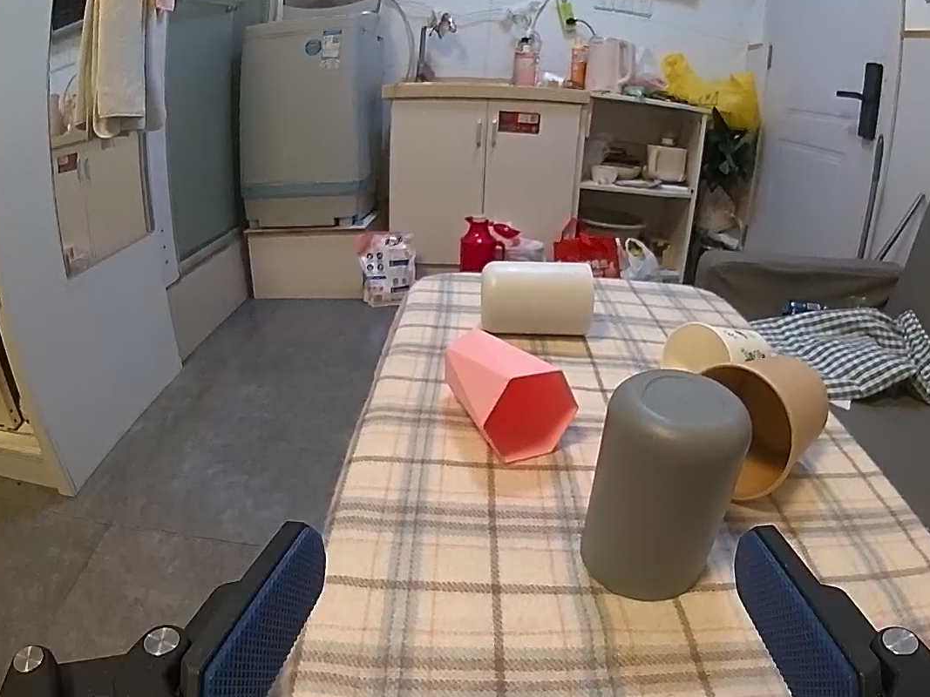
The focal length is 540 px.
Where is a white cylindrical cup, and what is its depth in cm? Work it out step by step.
Position in the image: (521, 297)
Edge pixels: (481, 296), (594, 300)
Size in pixels = sqrt((594 - 481)^2 + (300 - 296)^2) = 113 px
Actual size ≈ 10.3 cm
Distance = focal length * actual size / size in pixels = 540 * 10.3 / 113 = 49.2 cm
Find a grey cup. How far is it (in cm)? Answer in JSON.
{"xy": [676, 435], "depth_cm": 21.4}
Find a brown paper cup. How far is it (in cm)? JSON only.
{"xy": [783, 395], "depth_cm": 28.6}
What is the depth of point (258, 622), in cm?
7.5
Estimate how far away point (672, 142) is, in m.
2.011
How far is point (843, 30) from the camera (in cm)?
128.3
